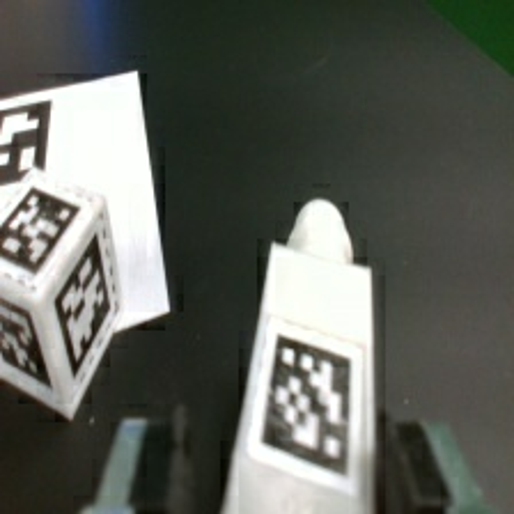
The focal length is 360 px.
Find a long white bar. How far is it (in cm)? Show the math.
Pixel: (313, 345)
Endpoints: (251, 369), (372, 369)
Apparent size = 372 - 251 = 121 px
True size: about 3.1 cm
Distance from the camera = focal length * true size / apparent size = 360 * 3.1 / 121 = 9.2 cm
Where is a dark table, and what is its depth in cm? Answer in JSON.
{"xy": [437, 138], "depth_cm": 20.8}
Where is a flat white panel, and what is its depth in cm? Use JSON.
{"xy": [104, 138], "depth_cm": 19.9}
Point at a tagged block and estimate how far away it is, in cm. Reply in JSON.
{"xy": [58, 287], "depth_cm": 10.8}
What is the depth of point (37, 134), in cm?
19.9
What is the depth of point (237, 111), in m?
0.22
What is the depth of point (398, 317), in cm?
14.4
